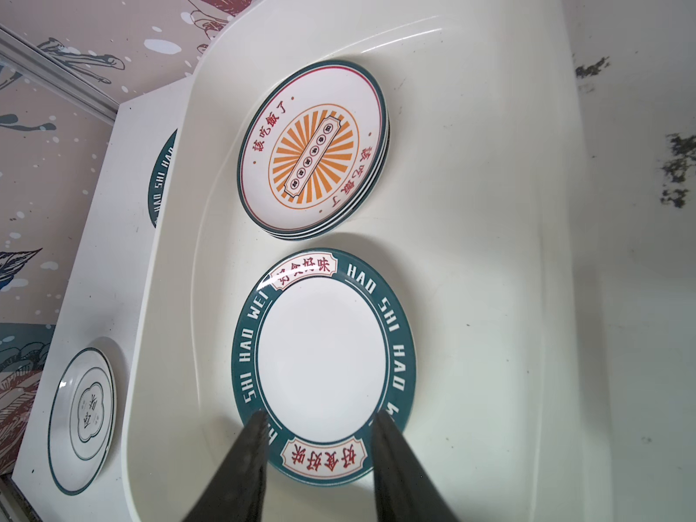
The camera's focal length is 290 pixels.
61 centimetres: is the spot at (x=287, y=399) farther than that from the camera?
no
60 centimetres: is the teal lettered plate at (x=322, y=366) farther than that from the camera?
no
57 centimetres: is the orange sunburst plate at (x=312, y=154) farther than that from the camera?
no
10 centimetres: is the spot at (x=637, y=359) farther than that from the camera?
yes
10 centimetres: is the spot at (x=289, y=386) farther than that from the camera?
yes
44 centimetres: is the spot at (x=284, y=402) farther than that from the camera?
no
